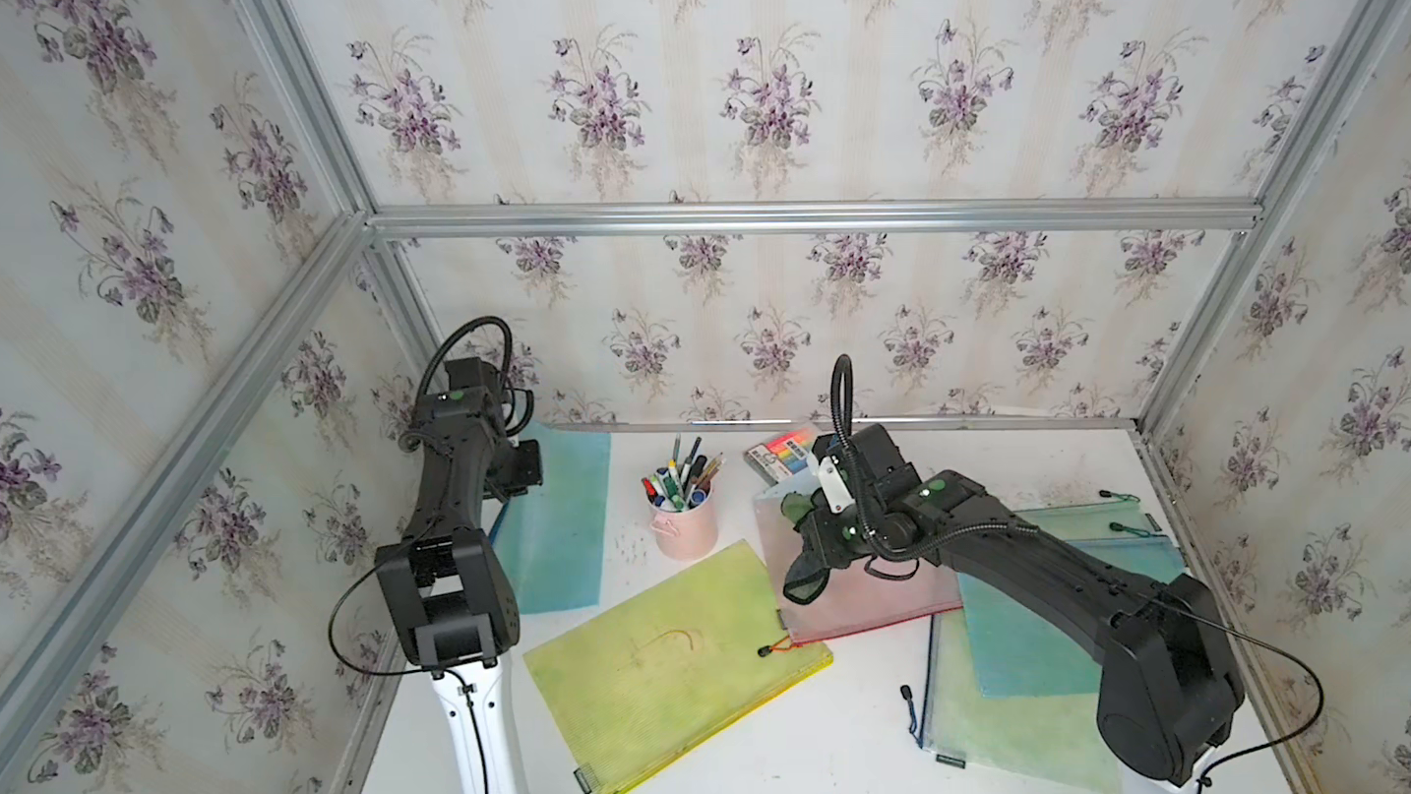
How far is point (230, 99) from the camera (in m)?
0.753
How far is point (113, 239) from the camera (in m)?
0.623
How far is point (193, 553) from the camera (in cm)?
70.8
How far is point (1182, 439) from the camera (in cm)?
120.8
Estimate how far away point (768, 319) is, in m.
1.139
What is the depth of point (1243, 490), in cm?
106.3
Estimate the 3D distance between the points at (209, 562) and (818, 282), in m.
0.827
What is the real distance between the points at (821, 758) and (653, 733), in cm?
21.0
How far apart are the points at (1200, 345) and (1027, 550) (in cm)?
75.7
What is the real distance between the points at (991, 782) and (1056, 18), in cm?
89.6
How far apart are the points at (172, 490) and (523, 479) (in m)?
0.374
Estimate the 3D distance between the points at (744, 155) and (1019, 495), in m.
0.647
